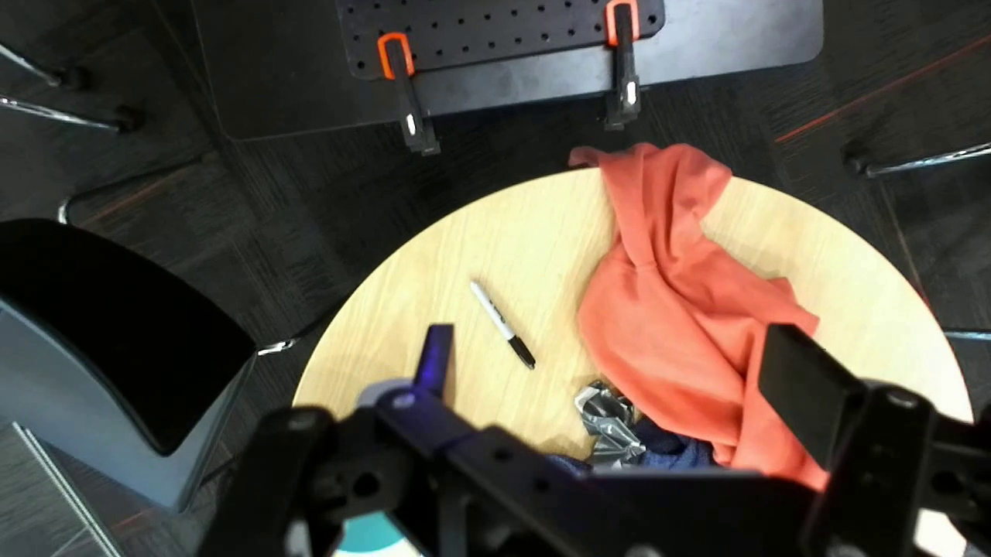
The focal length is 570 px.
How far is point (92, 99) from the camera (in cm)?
134.7
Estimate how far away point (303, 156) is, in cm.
137.2
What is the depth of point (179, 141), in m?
1.364
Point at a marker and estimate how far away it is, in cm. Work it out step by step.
Location: (511, 337)
Edges: (470, 282), (533, 367)
Size in the image = sqrt((533 - 470)^2 + (367 - 282)^2) = 106 px
True size: about 13.6 cm
Distance from the camera = focal length * true size / size in the image = 570 * 13.6 / 106 = 73.1 cm
